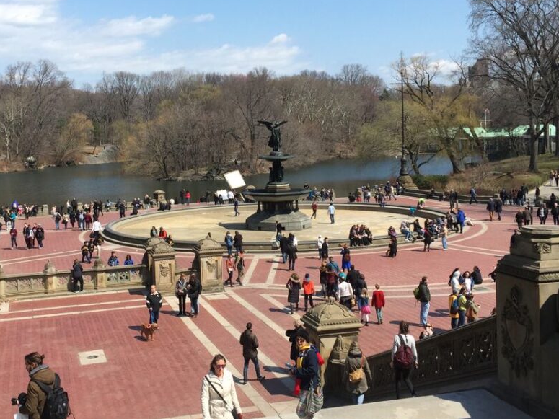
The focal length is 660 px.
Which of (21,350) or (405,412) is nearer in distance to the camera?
(405,412)

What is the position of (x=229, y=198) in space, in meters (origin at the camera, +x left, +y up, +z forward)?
(3.62, 0.78, 47.20)

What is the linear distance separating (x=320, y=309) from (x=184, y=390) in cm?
341

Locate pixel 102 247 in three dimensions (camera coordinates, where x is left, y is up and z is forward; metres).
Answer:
(8.10, -1.75, 29.93)

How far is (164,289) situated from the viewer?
20.4 metres

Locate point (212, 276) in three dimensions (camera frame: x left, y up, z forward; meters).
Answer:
(2.12, -2.10, 20.88)

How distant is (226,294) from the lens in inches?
816

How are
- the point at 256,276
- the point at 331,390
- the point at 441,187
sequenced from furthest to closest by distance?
1. the point at 441,187
2. the point at 256,276
3. the point at 331,390

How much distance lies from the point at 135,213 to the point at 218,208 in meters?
5.77

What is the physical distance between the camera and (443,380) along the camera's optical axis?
9680 millimetres

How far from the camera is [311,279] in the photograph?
2345 centimetres

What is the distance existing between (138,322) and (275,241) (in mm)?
11332

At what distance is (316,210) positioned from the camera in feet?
126

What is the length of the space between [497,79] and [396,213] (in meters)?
26.6

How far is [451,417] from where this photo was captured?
7.44m

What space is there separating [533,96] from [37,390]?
57.1m

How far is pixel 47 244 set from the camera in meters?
32.0

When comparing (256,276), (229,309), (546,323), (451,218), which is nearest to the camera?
(546,323)

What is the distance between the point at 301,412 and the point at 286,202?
25.6m

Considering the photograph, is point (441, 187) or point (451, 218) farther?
point (441, 187)

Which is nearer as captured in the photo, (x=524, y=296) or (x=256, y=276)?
(x=524, y=296)

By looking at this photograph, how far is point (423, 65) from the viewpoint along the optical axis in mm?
71257

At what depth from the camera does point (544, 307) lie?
24.0ft
